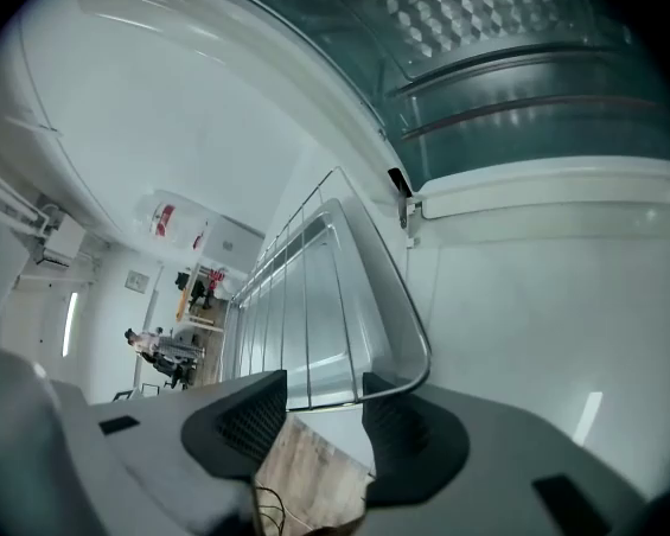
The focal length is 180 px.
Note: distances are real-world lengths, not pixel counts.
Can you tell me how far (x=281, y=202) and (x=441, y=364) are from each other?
0.43m

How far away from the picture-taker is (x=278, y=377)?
8.6cm

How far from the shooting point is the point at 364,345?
0.419 feet

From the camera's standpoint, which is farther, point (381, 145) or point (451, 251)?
point (451, 251)

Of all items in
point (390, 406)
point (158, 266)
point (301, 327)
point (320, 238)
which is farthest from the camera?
point (158, 266)

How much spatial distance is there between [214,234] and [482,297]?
118.7 centimetres

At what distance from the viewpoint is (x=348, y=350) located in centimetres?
13.2

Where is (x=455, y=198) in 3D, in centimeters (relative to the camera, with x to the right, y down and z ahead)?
(7.6, -4.4, 9.9)

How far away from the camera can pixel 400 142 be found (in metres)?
0.11

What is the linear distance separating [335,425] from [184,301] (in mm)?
2947

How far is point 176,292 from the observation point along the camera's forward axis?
3432mm

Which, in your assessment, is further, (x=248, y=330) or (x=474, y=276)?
(x=248, y=330)

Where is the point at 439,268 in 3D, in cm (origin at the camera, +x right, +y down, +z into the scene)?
(7.3, -0.1, 11.7)

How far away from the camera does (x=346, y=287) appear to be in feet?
0.54

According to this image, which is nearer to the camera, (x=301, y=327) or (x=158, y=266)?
(x=301, y=327)

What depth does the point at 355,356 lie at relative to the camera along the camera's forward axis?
0.13 m

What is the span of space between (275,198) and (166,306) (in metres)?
4.66

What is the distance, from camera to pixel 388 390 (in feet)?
0.25

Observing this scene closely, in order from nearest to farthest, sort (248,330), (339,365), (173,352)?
(339,365)
(248,330)
(173,352)

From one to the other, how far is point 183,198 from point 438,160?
1.28m

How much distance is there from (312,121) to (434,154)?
0.311 feet

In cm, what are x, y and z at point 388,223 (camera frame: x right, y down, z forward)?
(5.0, -4.2, 16.4)

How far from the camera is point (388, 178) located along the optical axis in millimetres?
107
